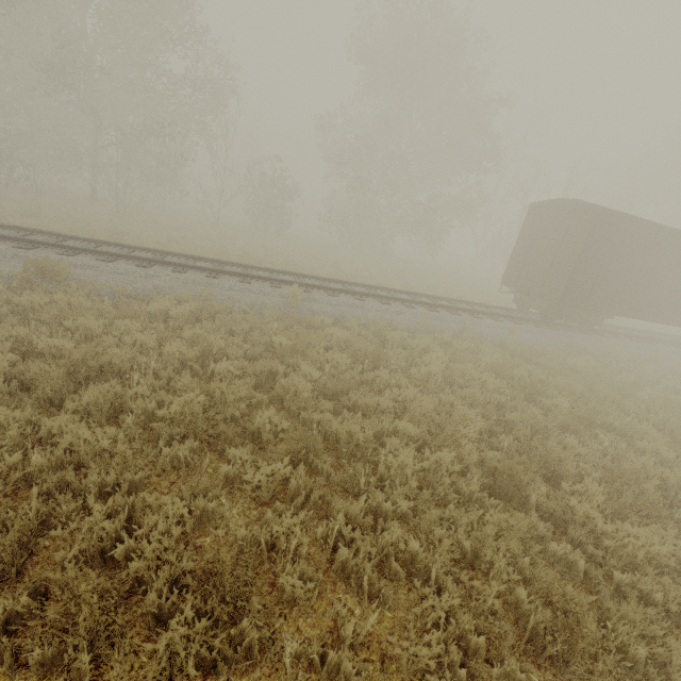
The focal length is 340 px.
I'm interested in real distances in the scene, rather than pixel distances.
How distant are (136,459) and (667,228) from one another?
60.1 feet

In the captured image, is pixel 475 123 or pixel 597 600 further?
pixel 475 123

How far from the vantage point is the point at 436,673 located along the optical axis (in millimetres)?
2928

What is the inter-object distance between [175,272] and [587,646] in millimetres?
11367

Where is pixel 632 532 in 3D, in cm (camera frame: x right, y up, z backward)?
(370, -243, -432)

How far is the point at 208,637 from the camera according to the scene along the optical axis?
8.84ft

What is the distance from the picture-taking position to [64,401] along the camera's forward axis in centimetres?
501

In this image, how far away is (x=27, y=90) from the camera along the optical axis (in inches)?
799

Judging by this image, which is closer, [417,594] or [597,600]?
[417,594]

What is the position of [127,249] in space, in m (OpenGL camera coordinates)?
(-7.27, 3.10, -11.60)

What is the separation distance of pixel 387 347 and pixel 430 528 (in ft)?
19.4

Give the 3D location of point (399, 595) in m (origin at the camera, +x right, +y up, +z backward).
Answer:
(0.61, -2.63, -3.51)

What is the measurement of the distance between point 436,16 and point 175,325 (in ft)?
85.7

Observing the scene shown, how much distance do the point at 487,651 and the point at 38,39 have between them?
3047cm

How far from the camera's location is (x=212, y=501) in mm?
3918

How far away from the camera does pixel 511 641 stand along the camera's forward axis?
10.7 feet

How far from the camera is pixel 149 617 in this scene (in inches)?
106

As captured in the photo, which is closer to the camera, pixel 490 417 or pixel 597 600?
pixel 597 600

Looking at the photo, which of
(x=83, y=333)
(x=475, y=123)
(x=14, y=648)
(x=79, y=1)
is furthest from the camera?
(x=475, y=123)

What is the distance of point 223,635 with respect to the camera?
8.88ft

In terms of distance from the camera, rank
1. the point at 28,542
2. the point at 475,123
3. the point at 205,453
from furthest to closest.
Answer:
1. the point at 475,123
2. the point at 205,453
3. the point at 28,542

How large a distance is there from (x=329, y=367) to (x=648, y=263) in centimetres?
1444

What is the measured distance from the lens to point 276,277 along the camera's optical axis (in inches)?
492
